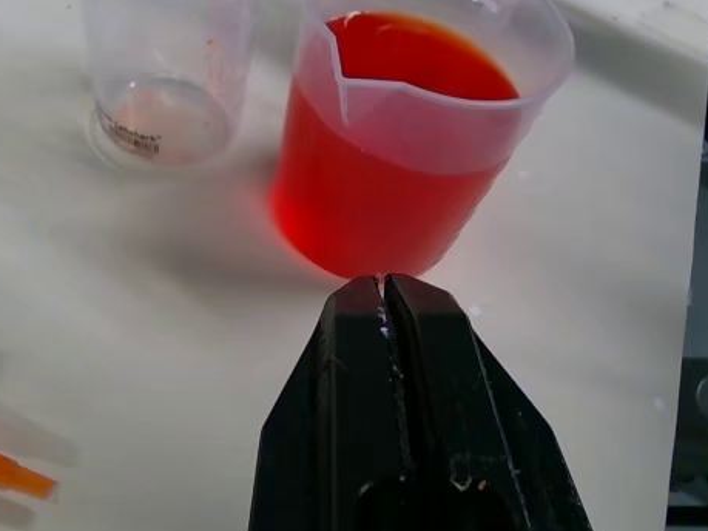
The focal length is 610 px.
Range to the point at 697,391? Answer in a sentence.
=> It's about 43.8 cm away.
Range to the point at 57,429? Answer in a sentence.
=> It's about 19.2 cm away.
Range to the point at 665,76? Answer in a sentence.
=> It's about 41.5 cm away.
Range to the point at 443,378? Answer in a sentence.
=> It's about 6.7 cm away.
